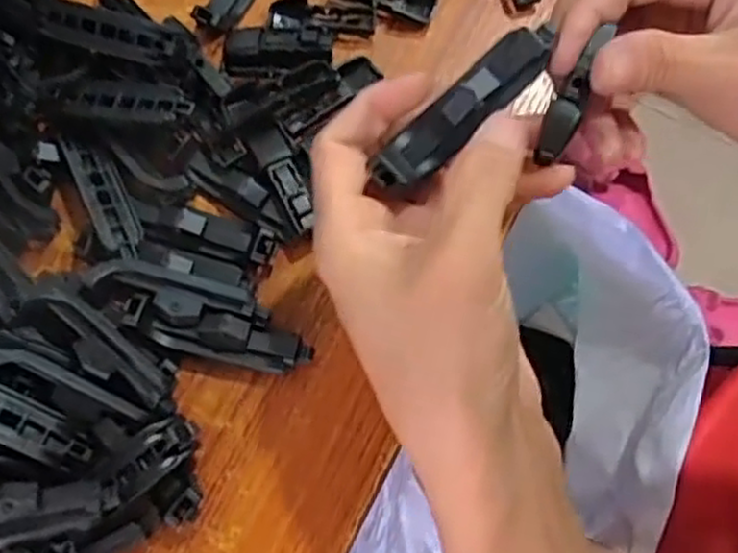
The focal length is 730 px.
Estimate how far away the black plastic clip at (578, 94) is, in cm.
24.0
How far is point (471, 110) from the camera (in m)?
0.235
